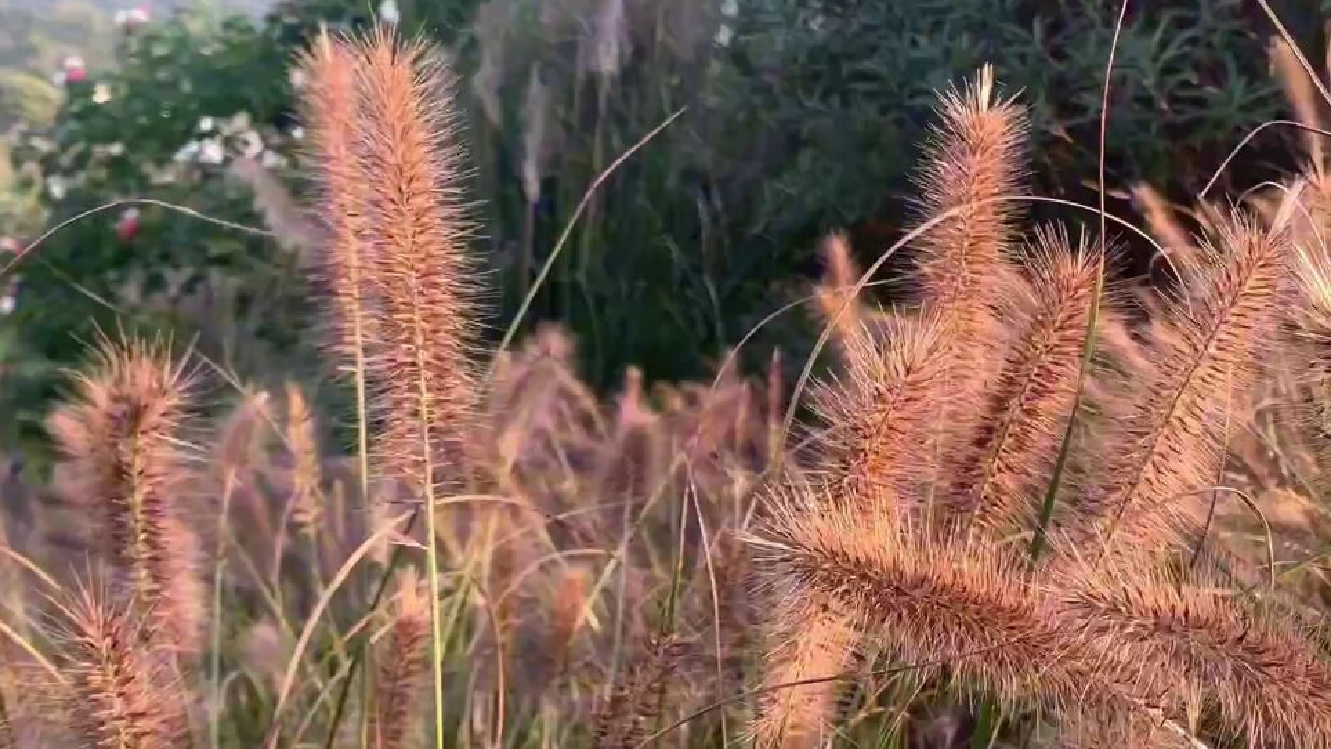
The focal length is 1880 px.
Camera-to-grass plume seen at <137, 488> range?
525 mm
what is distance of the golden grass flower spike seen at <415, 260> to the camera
545 mm
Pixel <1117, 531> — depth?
527 mm
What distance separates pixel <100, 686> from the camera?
484 mm
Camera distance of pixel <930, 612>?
445 mm
